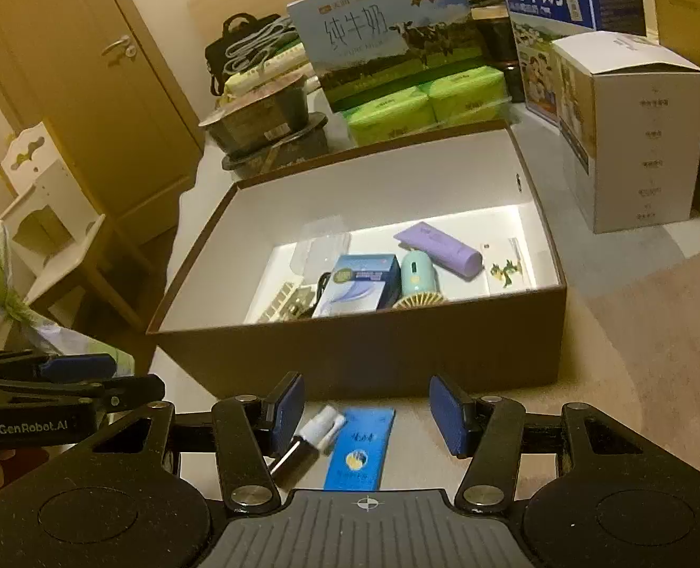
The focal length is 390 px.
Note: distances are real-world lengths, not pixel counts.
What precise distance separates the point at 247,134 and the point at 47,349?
2.069 feet

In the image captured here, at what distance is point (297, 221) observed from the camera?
0.52m

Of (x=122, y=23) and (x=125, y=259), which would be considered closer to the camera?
(x=122, y=23)

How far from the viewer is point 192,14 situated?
4.278 ft

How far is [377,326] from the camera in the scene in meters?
0.26

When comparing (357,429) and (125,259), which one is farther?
(125,259)

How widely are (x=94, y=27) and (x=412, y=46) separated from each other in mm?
1648

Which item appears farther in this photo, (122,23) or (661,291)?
(122,23)

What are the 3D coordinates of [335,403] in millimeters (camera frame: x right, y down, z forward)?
(-13, 108, 348)

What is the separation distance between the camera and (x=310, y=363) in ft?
1.00

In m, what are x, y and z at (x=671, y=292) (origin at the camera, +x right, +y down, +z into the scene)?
(0.304, 0.007, 0.284)

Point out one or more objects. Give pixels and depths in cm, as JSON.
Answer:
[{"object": "flat blue packet", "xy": [360, 447], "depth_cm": 30.4}, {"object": "door", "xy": [77, 53], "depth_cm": 128.4}]

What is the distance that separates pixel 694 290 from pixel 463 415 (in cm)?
35.1

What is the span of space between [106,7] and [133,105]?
52.9 cm

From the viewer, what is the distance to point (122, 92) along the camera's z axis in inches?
58.36

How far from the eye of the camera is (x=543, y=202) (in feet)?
1.42

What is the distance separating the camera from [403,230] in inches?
18.30

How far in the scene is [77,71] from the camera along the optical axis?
4.393ft
